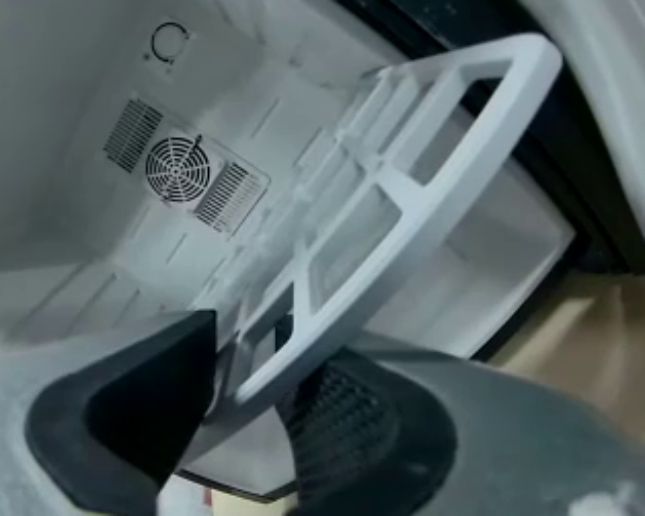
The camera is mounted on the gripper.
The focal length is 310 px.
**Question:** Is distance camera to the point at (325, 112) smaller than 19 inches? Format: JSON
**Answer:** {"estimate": true}

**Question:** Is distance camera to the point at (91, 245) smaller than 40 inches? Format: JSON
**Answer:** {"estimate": true}

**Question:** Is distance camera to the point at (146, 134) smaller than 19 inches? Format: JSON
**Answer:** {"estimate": true}

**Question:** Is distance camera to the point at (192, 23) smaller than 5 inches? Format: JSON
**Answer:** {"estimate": false}

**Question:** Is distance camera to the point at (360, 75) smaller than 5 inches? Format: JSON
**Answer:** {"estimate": false}

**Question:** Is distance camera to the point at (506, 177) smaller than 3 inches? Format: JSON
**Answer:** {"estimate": false}

